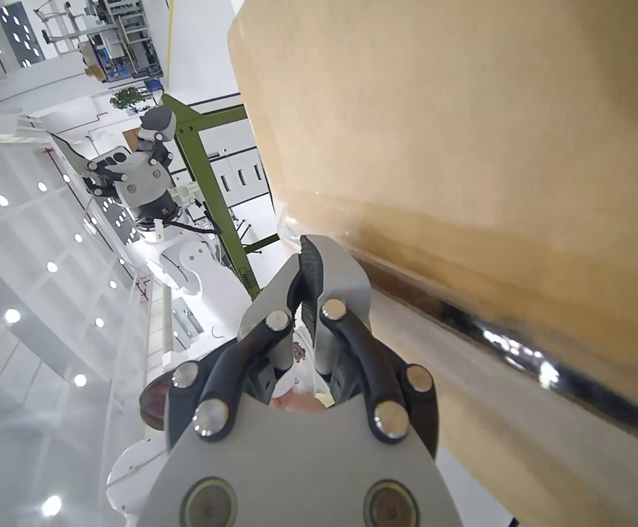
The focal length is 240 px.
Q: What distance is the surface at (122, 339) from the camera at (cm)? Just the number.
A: 526.5
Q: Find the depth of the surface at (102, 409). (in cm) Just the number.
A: 408.2
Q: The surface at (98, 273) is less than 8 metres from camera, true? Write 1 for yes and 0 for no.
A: 1
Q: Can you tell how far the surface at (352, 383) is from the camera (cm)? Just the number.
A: 7.5
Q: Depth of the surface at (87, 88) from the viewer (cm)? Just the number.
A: 443.1
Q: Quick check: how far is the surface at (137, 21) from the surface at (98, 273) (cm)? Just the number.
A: 534.4
